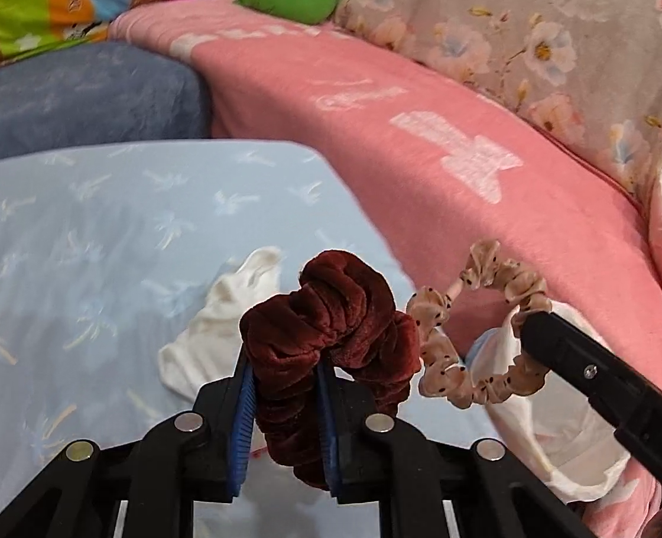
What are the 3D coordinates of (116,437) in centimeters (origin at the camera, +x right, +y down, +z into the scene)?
(-13.6, 11.2, 18.9)

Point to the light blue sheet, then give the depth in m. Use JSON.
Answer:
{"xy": [14, 300], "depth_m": 0.216}

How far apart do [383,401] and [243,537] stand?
0.486 ft

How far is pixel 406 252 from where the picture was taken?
20.79 inches

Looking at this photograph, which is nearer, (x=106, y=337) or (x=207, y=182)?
(x=106, y=337)

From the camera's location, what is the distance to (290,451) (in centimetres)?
10.9

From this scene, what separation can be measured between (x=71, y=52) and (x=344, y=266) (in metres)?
0.96

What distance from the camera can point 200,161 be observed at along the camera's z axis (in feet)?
1.34

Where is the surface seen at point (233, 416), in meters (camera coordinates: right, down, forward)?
(-0.023, 0.036, 0.082)

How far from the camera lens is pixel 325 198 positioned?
42.9 cm

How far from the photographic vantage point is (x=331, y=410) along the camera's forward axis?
0.09 m

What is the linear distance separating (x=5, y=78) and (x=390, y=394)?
2.983 ft

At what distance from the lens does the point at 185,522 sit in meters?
0.05

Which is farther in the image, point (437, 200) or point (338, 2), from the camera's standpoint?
point (338, 2)

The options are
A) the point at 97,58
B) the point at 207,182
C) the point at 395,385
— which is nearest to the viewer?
the point at 395,385

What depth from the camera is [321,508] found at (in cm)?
20.3

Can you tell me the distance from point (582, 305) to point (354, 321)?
1.487ft

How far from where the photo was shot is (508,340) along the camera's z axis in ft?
1.10
